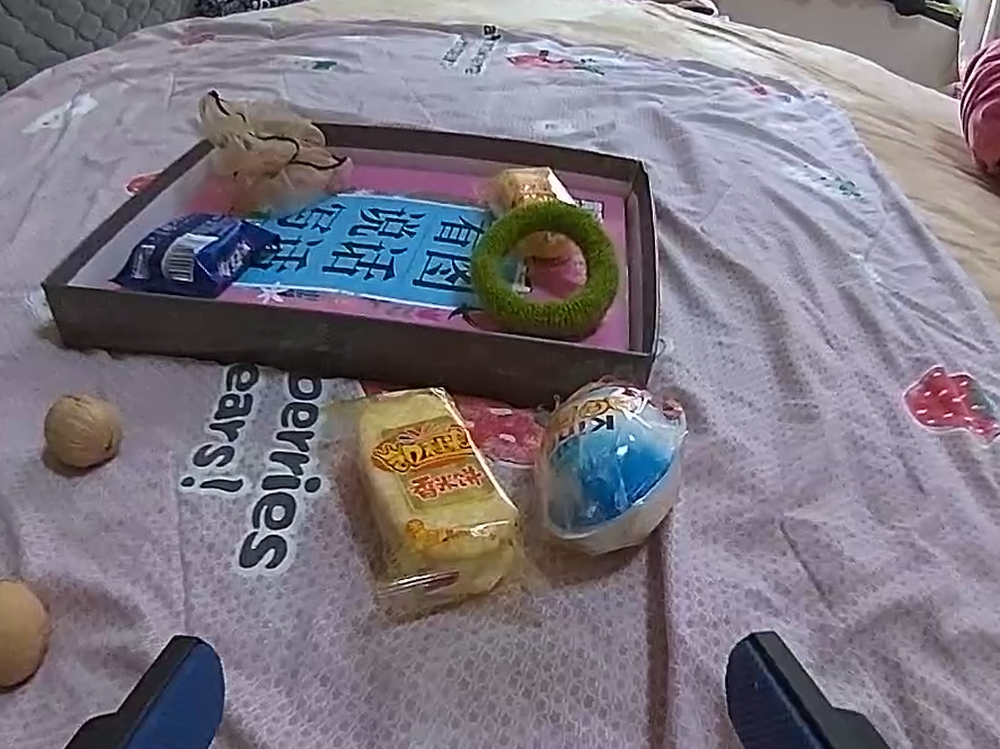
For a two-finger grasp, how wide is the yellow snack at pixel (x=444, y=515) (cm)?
I'd estimate 3.9 cm.
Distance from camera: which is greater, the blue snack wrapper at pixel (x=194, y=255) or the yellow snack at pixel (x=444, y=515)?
The farther one is the blue snack wrapper.
